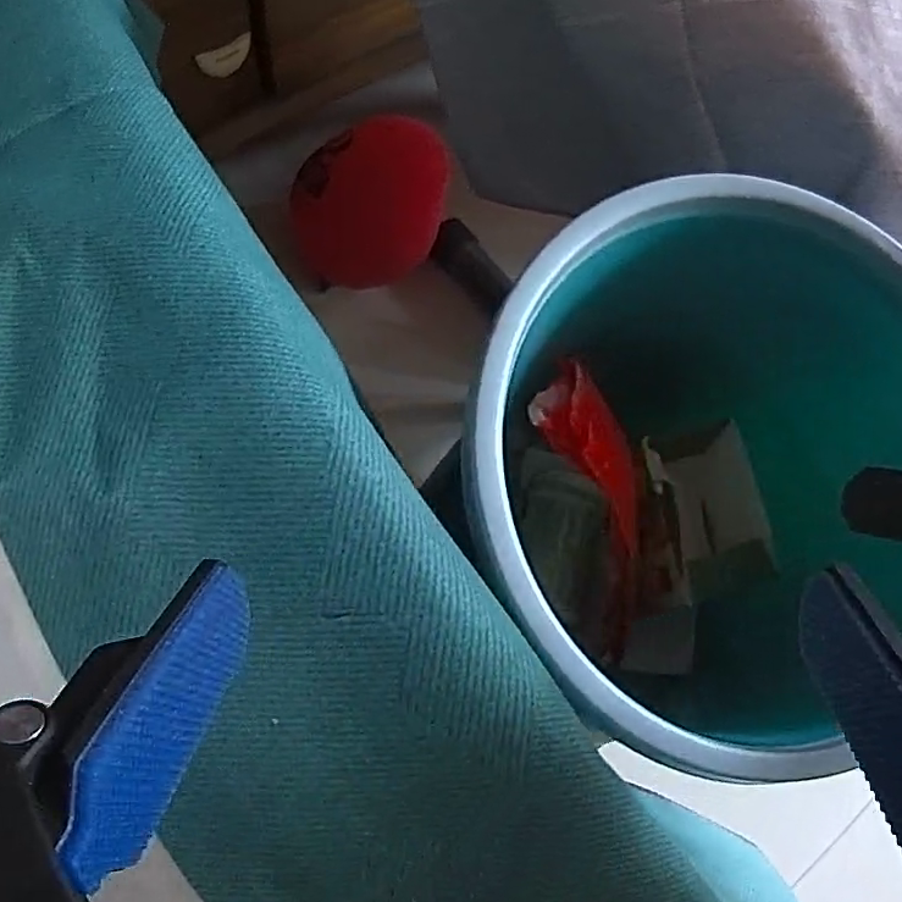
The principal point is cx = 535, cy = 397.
Write the position of the red ball relative to the camera as x, y, z, in centimetres, using the axes x right, y up, z backward.
Answer:
(-13.0, 14.6, -62.6)
Could you estimate the x, y, z coordinates of the red snack wrapper relative to the camera? I'd like them in centimetres, and the axes are x right, y up, z backward.
Answer:
(3.5, -3.4, -33.6)
